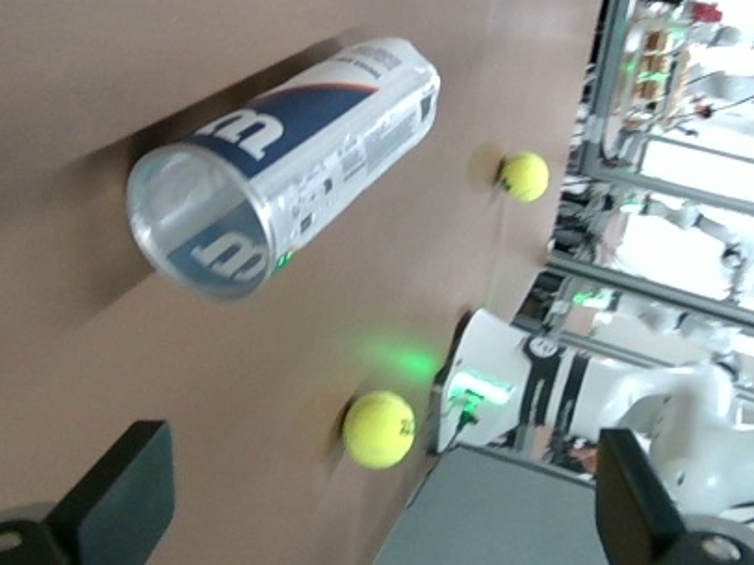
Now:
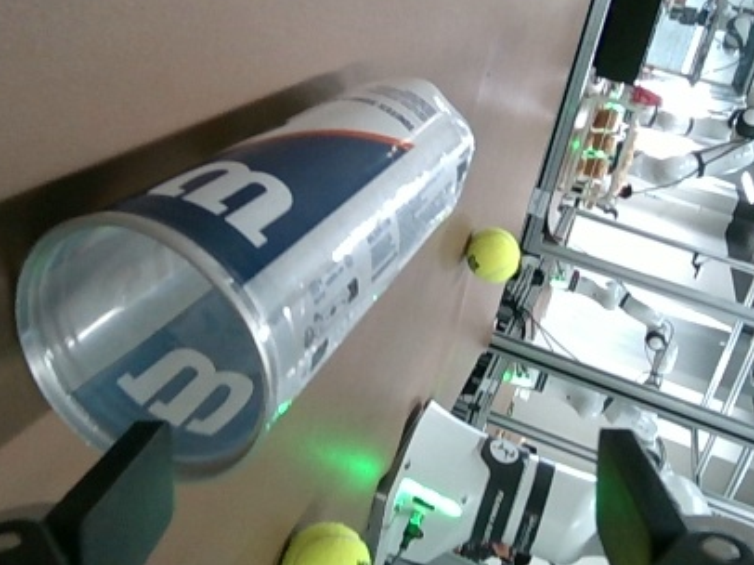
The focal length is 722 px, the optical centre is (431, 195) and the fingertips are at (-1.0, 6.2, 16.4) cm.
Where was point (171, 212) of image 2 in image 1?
[209, 142]
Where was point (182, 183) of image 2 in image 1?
[216, 124]
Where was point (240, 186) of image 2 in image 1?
[249, 124]
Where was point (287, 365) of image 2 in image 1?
[285, 233]
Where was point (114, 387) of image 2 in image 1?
[190, 254]
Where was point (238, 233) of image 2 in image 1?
[246, 152]
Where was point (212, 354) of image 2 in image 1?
[249, 235]
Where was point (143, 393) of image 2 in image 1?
[208, 258]
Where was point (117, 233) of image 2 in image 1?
[184, 158]
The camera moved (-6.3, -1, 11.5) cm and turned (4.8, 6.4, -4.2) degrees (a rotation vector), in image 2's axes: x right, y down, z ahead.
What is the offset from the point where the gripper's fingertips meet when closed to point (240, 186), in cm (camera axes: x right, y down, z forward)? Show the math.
In image 1: (249, 124)
Lens distortion: small
With the camera's turn undone = (249, 124) rotated by (-4.8, -6.4, 4.2) degrees = (165, 167)
Disparity in x = 165 - 240 = -75 px
Pixels from centre = 165 - 431 = -266 px
Depth = (focal length · move right - pixels from centre · move ahead) / disparity = (722 · (-6.3) - (-266) · 11.5) / (-75) = (-4548.6 - (-3059)) / (-75) = -1489.6 / (-75) = 19.9 cm
Right of the camera = (x - centre x) · depth / focal length = (240 - 431) · 19.9 / 722 = -5.3 cm
Down from the camera = (y - centre y) · depth / focal length = (186 - 195) · 19.9 / 722 = -0.2 cm
Offset = (right, down, depth) - fingertips = (-5.3, -0.2, 19.9) - (-1.0, 6.2, 16.4) = (-4.3, -6.4, 3.5) cm
Between the fingers? no
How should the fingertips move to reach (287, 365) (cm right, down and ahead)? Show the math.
In image 1: (285, 233)
Lens distortion: small
With the camera's turn undone = (285, 233) rotated by (-4.8, -6.4, 4.2) degrees = (193, 282)
Disparity in x = 193 - 287 = -94 px
Pixels from centre = 193 - 431 = -238 px
Depth = (focal length · move right - pixels from centre · move ahead) / disparity = (722 · (-6.3) - (-238) · 11.5) / (-94) = (-4548.6 - (-2737)) / (-94) = -1811.6 / (-94) = 19.3 cm
Right of the camera = (x - centre x) · depth / focal length = (287 - 431) · 19.3 / 722 = -3.8 cm
Down from the camera = (y - centre y) · depth / focal length = (365 - 195) · 19.3 / 722 = 4.5 cm
Offset = (right, down, depth) - fingertips = (-3.8, 4.5, 19.3) - (-1.0, 6.2, 16.4) = (-2.8, -1.7, 2.9) cm
Between the fingers? no
